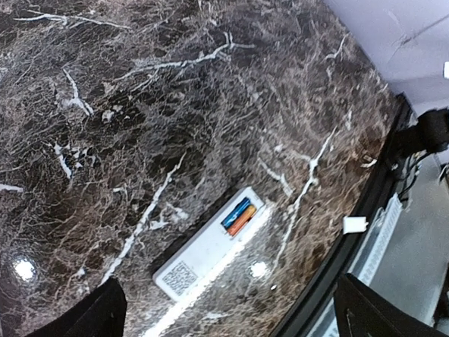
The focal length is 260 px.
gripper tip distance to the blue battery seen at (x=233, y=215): 18.8 centimeters
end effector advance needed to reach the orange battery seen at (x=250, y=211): 17.8 centimeters
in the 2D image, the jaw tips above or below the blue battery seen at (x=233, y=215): below
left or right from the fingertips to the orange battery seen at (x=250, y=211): right
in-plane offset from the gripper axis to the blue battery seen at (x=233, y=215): right 0.6 centimeters, down 8.7 centimeters
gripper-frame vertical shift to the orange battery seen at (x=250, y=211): down 8.8 centimeters
